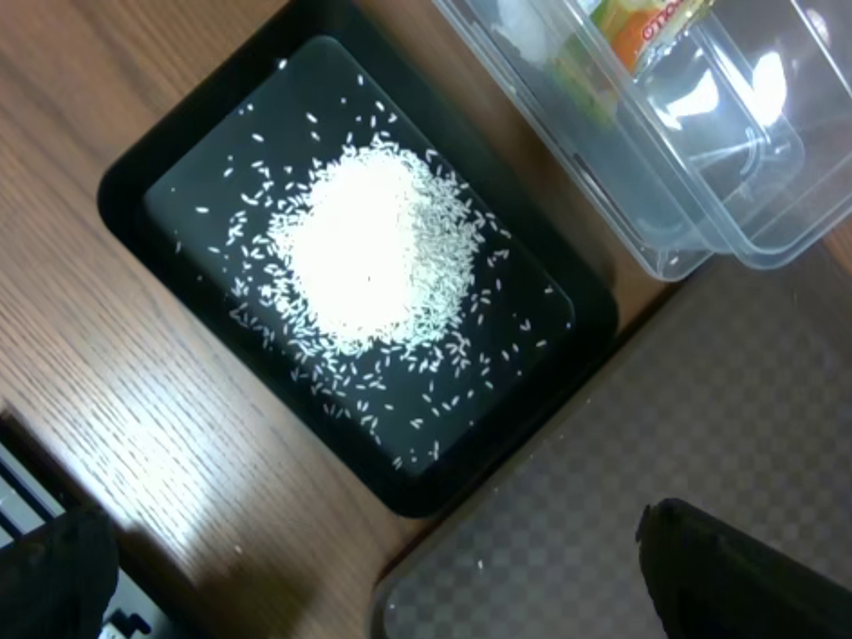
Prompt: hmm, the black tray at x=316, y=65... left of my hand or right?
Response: left

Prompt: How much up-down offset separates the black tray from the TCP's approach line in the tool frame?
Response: up by 57 millimeters

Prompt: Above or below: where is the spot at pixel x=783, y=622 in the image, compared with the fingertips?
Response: below

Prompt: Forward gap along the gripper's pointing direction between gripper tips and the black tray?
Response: 326 millimeters

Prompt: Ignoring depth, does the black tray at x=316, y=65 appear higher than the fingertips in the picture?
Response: yes

